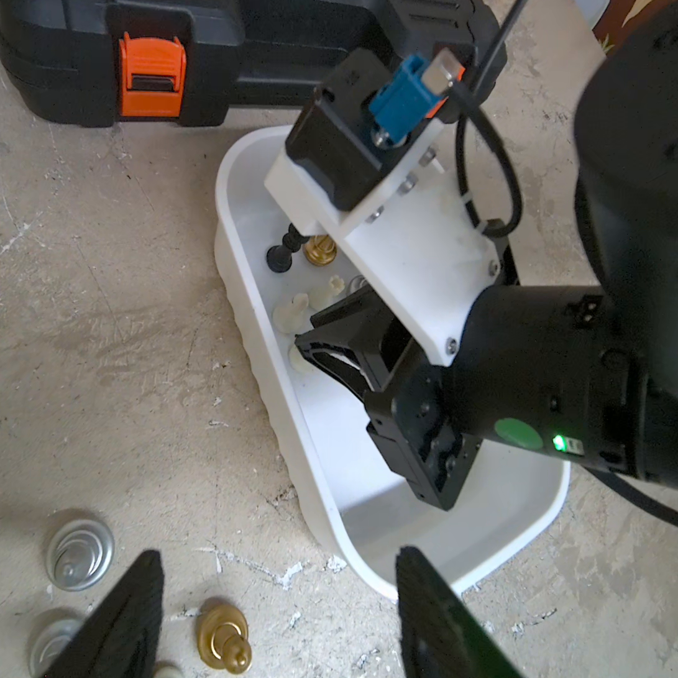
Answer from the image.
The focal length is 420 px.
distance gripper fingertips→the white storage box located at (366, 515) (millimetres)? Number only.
176
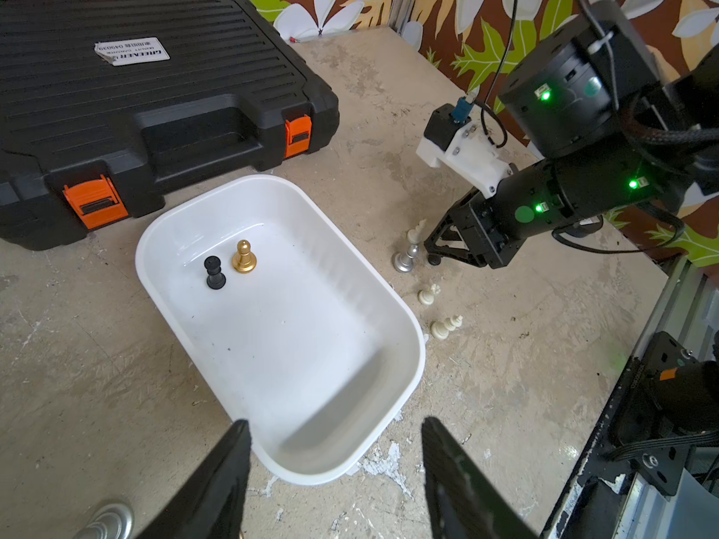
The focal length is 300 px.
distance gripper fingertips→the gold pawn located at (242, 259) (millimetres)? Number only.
249
